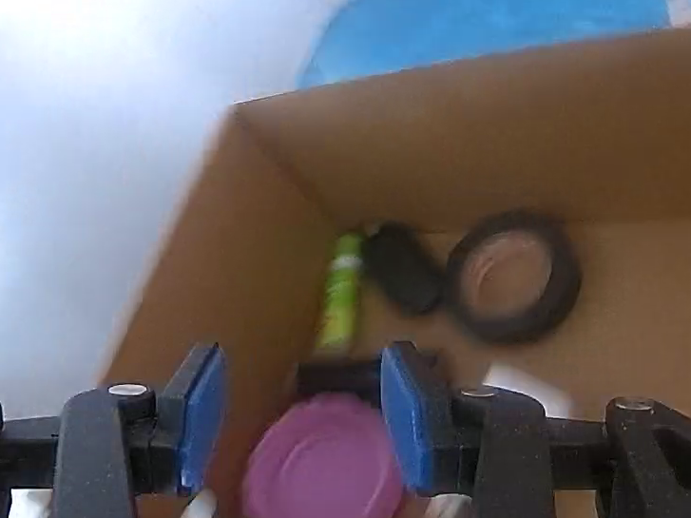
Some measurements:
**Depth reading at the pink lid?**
Its depth is about 31.3 centimetres.

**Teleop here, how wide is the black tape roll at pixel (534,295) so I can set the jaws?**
Maybe 6.6 centimetres.

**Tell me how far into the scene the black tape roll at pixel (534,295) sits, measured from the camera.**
I'd say 32.0 centimetres.

